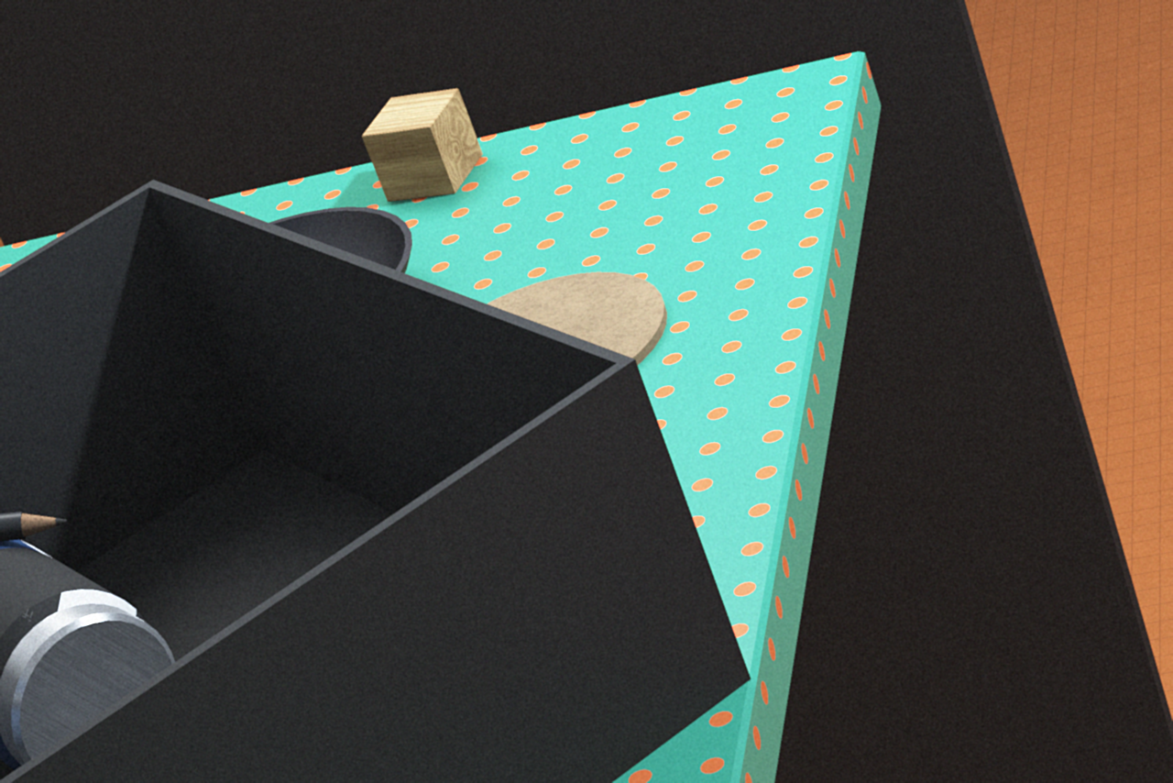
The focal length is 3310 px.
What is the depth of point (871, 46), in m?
1.630
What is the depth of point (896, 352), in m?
1.720
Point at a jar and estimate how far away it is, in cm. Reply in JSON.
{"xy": [63, 651], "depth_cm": 106.2}
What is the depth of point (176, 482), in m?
1.243
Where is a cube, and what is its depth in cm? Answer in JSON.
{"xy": [422, 145], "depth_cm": 140.4}
